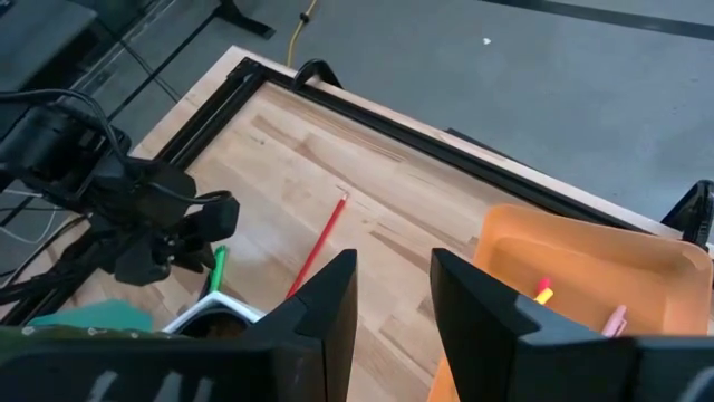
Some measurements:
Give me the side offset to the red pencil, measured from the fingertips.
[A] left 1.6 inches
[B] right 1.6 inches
[A]
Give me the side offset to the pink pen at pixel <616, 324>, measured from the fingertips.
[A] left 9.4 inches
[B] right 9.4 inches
[B]
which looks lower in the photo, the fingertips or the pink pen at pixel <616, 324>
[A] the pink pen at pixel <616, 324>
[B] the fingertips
[A]
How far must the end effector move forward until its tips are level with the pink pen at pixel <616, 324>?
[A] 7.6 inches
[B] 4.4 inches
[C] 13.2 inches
[A]
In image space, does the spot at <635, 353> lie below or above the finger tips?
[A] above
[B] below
[B]
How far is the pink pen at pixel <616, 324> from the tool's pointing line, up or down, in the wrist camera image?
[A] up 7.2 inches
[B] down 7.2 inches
[B]
